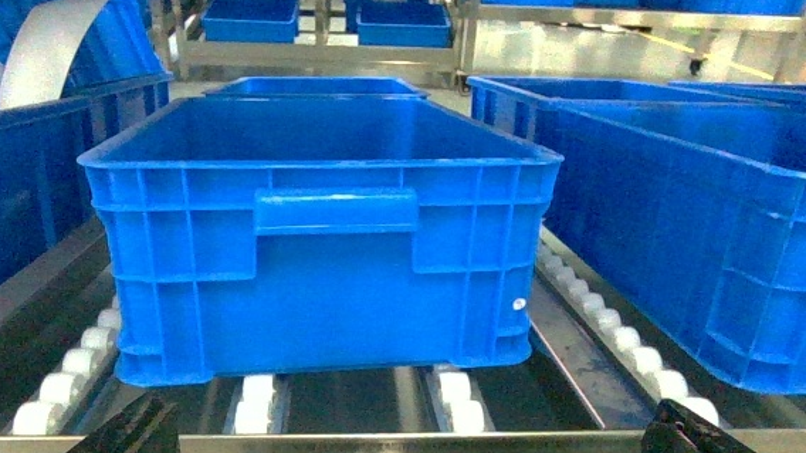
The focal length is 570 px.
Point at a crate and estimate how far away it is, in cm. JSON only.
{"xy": [325, 239], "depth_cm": 38.1}
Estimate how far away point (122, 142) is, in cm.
42.3
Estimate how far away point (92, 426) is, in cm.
42.3
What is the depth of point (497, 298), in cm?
41.4
